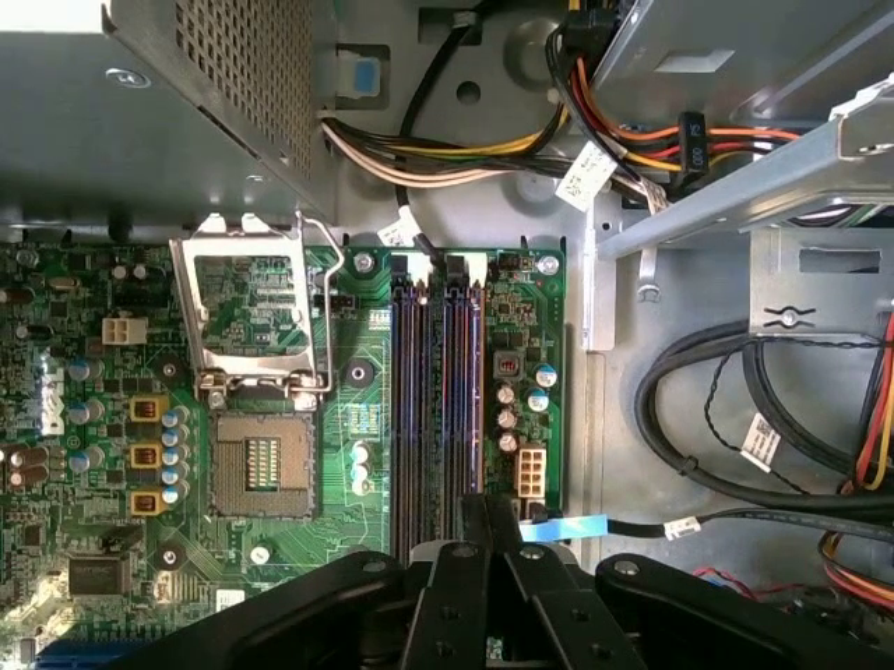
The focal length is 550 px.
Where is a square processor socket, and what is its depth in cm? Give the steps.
Location: (261, 459)
Endpoints: (213, 465), (313, 465)
Span in pixels = 313 − 213 = 100 px
Real span ≈ 4.0 cm
Distance from the camera = focal length × real span / span in pixels = 550 × 4.0 / 100 = 22.0 cm
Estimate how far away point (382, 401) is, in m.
0.217
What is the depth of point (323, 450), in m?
0.218
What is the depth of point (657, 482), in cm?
23.3
